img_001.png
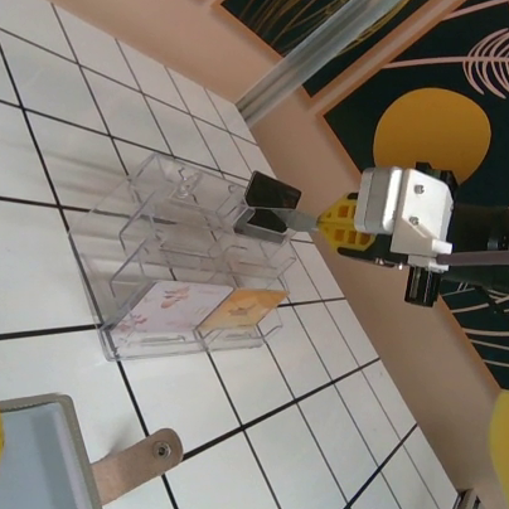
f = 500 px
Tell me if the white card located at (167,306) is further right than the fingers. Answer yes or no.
no

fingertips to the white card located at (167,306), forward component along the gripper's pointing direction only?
~0.225 metres

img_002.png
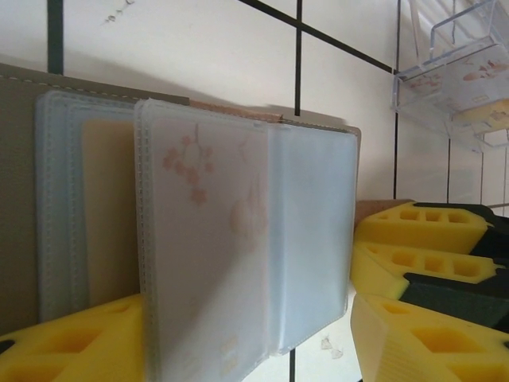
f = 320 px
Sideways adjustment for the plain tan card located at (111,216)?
left: 0.043 metres

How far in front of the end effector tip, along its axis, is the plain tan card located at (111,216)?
~0.010 metres

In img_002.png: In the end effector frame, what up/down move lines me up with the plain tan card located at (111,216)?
up: 0.026 metres

